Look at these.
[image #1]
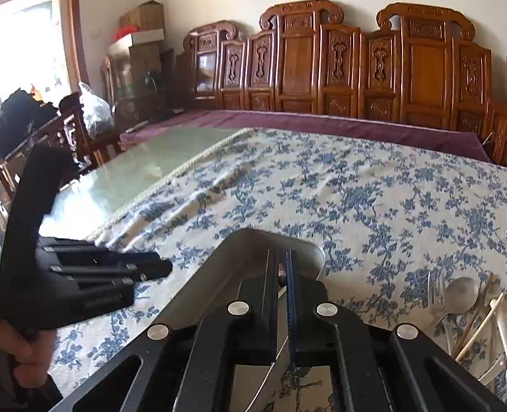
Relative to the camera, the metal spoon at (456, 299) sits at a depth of 213mm.
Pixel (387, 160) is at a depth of 528mm.
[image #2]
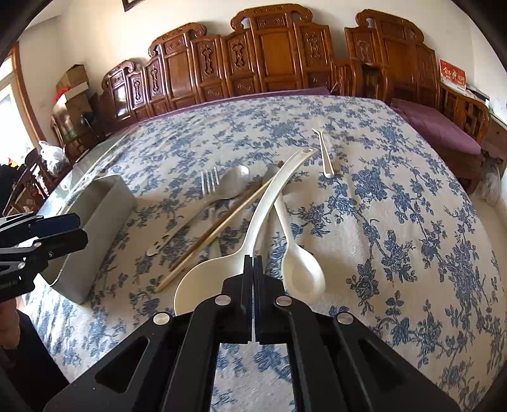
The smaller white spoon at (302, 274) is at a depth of 154mm.
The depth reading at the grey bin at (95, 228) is 199mm.
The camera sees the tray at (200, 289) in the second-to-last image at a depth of 276mm.
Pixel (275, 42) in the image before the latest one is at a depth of 1292mm.
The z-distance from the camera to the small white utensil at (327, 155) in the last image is 269mm.
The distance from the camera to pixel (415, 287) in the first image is 256mm.
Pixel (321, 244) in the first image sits 351mm from the camera.
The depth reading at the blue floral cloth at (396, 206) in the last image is 187mm.
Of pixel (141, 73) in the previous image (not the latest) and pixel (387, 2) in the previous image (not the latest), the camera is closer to pixel (387, 2) in the previous image (not the latest).
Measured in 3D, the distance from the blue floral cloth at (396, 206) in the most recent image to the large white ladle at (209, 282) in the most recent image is 218mm.
